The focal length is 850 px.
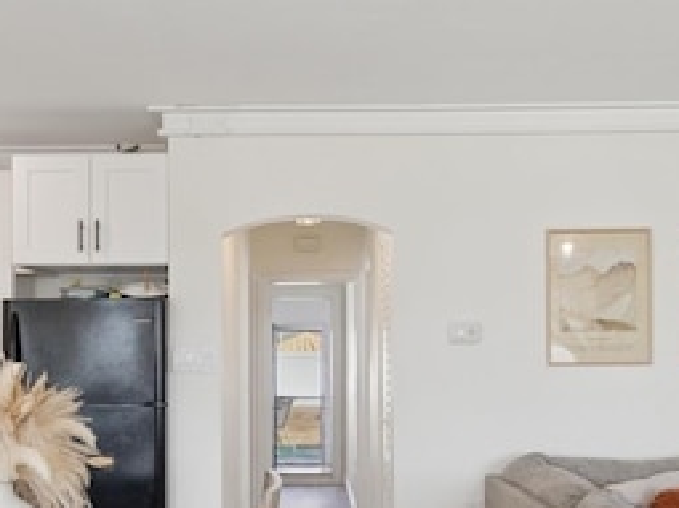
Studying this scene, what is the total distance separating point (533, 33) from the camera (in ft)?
10.6

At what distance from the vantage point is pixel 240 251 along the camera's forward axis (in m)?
4.86

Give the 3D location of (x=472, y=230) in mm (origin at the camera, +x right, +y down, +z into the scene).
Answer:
(620, -95, 4091)

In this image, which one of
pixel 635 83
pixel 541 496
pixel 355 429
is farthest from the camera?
pixel 355 429

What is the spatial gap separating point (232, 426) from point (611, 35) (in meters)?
2.54

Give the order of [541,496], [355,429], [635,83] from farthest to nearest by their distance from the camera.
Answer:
1. [355,429]
2. [635,83]
3. [541,496]

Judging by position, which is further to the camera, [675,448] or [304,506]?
[304,506]

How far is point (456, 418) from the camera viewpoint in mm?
3971

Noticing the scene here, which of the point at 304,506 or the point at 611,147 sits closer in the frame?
the point at 611,147

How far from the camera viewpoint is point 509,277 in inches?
160

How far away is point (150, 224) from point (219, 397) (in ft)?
2.93

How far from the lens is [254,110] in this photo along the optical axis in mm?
4047

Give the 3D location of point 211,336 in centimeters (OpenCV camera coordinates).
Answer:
(-60, 40, 393)

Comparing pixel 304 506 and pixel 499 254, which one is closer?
pixel 499 254

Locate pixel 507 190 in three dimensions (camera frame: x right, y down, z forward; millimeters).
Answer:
(781, -281, 4119)

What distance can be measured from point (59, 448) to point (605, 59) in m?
2.75

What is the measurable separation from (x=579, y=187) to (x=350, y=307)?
3821 millimetres

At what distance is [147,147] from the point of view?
462cm

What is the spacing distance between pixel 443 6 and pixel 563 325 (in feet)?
5.68

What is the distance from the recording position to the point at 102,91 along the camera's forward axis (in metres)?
3.75

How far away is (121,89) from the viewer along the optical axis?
3728 mm

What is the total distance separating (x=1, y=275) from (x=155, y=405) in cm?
118

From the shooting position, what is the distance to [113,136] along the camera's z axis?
448 cm
